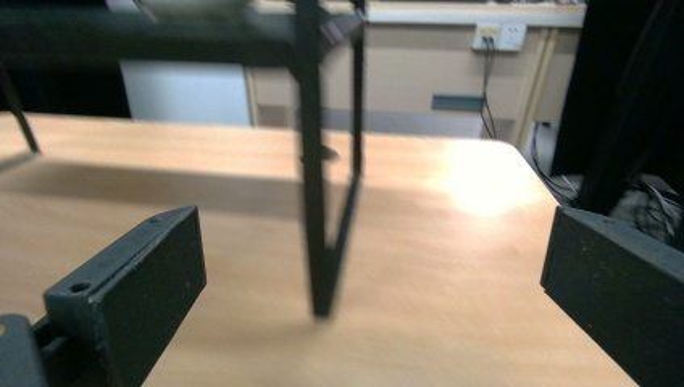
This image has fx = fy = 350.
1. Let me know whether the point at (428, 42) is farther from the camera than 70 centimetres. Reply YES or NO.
YES.
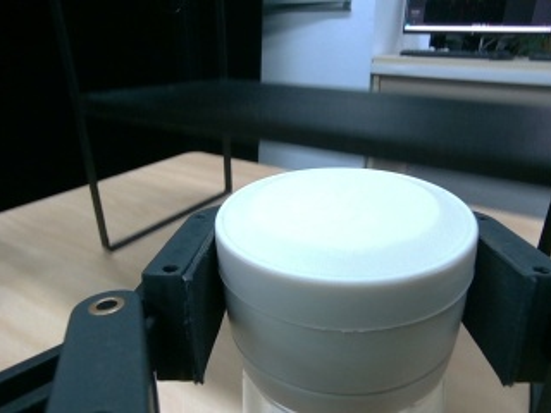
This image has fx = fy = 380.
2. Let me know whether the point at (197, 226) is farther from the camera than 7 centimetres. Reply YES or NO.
YES.
